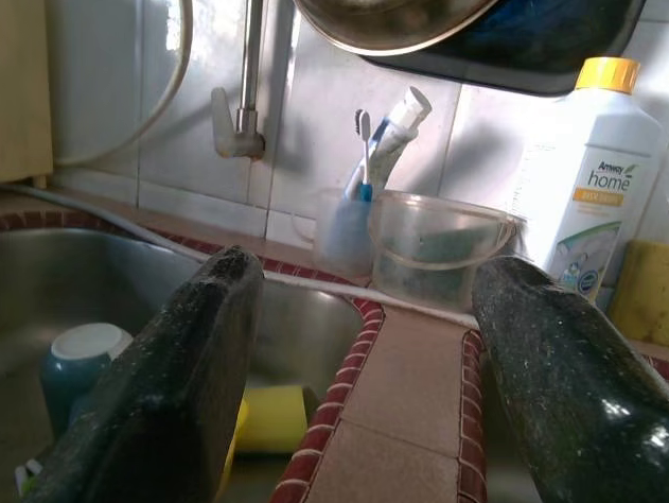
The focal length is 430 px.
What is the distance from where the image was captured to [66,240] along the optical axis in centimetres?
47.5

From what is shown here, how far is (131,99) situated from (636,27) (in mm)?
550

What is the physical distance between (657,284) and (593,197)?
13.2 centimetres

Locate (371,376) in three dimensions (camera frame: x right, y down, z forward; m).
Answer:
(0.024, 0.080, 0.272)

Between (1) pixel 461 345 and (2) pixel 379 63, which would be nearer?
(1) pixel 461 345

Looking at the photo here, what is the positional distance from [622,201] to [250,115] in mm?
360

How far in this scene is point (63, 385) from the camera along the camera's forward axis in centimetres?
34.7

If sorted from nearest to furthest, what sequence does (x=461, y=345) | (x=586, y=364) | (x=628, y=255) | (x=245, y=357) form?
1. (x=586, y=364)
2. (x=245, y=357)
3. (x=461, y=345)
4. (x=628, y=255)

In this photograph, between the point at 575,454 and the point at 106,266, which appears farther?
the point at 106,266

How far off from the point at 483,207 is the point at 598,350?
378 millimetres

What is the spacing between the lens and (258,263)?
97 mm

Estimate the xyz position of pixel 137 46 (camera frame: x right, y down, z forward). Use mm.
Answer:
(-242, -252, 516)

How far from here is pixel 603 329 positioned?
6.5 centimetres

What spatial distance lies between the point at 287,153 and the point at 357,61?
12.6 cm

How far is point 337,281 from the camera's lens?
0.420 m

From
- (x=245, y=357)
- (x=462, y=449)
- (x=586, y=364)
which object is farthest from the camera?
(x=462, y=449)

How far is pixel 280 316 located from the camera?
16.89 inches

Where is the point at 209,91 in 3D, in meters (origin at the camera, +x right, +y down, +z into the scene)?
(-0.148, -0.189, 0.501)

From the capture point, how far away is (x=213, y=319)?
0.066m

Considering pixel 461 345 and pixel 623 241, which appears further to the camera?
pixel 623 241

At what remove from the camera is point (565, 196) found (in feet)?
1.074

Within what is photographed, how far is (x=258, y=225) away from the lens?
1.711 feet

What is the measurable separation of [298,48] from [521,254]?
31.6 cm
